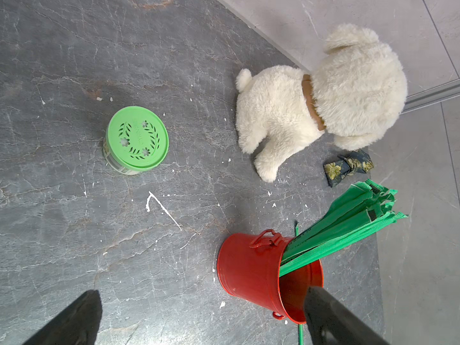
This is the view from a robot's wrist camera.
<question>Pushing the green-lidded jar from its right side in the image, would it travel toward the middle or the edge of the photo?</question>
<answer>the edge</answer>
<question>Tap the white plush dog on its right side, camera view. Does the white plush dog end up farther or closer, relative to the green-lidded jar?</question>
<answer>closer</answer>
